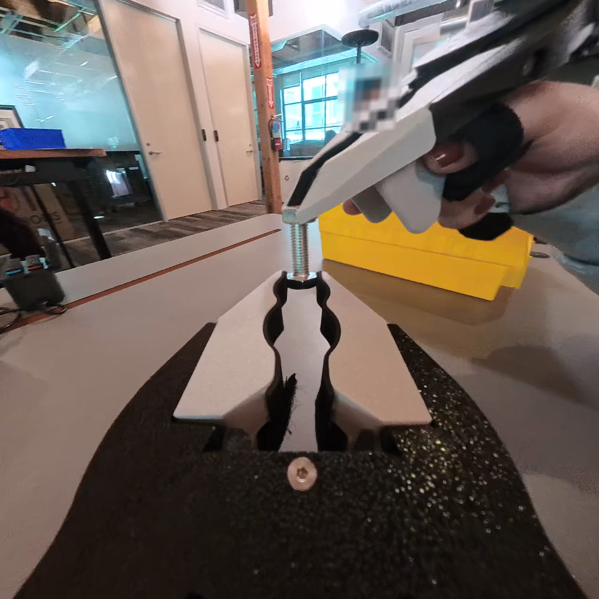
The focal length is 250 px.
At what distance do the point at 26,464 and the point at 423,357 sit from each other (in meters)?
0.252

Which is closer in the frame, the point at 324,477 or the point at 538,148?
the point at 324,477

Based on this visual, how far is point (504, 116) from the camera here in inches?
3.99

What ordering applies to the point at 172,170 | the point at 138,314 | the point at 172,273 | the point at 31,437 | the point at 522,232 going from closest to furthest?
the point at 31,437
the point at 522,232
the point at 138,314
the point at 172,273
the point at 172,170

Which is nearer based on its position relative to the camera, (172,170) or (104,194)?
(104,194)

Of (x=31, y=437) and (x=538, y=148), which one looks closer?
(x=538, y=148)

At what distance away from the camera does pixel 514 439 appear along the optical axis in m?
0.169

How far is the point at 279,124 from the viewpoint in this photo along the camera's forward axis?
330.9 cm

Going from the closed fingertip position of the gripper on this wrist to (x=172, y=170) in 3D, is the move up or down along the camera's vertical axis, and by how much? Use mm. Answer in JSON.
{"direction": "up", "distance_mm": 1894}

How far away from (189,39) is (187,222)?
2408 millimetres

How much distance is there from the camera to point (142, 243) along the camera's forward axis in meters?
2.870

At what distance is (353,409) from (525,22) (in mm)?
163

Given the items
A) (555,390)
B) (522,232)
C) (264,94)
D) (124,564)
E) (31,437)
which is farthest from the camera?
(264,94)

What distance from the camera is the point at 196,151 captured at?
3943 mm

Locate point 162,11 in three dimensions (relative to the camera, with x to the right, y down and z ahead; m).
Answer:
(-1.680, -3.527, 3.080)

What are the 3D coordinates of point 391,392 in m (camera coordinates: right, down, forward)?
(0.026, 0.026, 0.070)

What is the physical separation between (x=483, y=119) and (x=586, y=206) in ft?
0.288

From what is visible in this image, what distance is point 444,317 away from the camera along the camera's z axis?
293 millimetres

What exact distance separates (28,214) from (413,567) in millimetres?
4116

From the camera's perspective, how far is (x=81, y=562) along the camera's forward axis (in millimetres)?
39

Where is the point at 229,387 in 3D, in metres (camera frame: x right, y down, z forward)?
(-0.020, 0.025, 0.071)

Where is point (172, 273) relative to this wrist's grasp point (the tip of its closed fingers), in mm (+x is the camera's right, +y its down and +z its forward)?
(-219, -30, 282)

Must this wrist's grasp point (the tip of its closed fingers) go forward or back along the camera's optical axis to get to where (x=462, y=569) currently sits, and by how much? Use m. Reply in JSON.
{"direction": "back", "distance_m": 0.113}

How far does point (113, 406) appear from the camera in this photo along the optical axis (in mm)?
203

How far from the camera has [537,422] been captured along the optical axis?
7.06 inches

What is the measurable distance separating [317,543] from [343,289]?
0.293 ft

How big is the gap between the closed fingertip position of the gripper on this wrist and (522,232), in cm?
26.6
